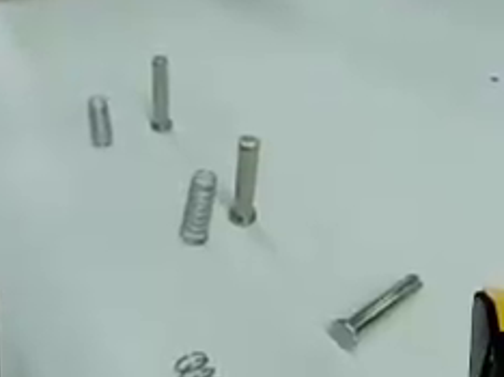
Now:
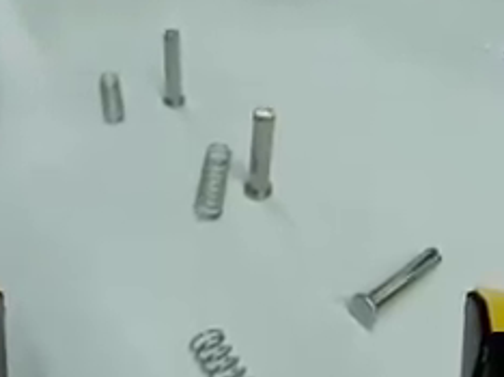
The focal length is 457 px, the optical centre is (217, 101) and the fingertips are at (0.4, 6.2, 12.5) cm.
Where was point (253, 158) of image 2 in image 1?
[237, 185]
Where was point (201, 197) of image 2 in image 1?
[187, 222]
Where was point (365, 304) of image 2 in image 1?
[345, 329]
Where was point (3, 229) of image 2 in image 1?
out of view
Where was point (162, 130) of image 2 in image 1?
[149, 155]
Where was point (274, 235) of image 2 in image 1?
[259, 261]
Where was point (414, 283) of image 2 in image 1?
[395, 308]
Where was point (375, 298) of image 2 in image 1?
[356, 323]
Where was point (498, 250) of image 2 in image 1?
[486, 273]
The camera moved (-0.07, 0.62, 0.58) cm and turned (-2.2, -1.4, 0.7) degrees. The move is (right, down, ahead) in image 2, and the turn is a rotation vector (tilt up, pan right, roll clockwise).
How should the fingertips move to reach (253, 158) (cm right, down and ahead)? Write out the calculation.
Same point in image 1: (237, 185)
Lens distortion: small
Corrected for the turn = (237, 185) rotated by (2.2, 1.4, -0.7) degrees = (249, 167)
Parallax in y = 167 - 158 = 9 px, too small to triangulate
Estimated depth ≈ 25.4 cm
Right of the camera = (x - centre x) · depth / focal length = (253 - 217) · 25.4 / 457 = 2.0 cm
Down from the camera = (y - centre y) · depth / focal length = (158 - 101) · 25.4 / 457 = 3.2 cm
Offset = (right, down, depth) - fingertips = (2.0, 3.2, 25.4) - (0.4, 6.2, 12.5) = (1.6, -3.0, 12.9) cm
Between the fingers? no
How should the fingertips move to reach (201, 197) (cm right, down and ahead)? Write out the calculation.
Same point in image 1: (187, 222)
Lens distortion: small
Corrected for the turn = (187, 222) rotated by (2.2, 1.4, -0.7) degrees = (200, 204)
Parallax in y = 204 - 197 = 7 px, too small to triangulate
Estimated depth ≈ 26.1 cm
Right of the camera = (x - centre x) · depth / focal length = (201 - 217) · 26.1 / 457 = -0.9 cm
Down from the camera = (y - centre y) · depth / focal length = (197 - 101) · 26.1 / 457 = 5.5 cm
Offset = (right, down, depth) - fingertips = (-0.9, 5.5, 26.1) - (0.4, 6.2, 12.5) = (-1.3, -0.7, 13.6) cm
Between the fingers? no
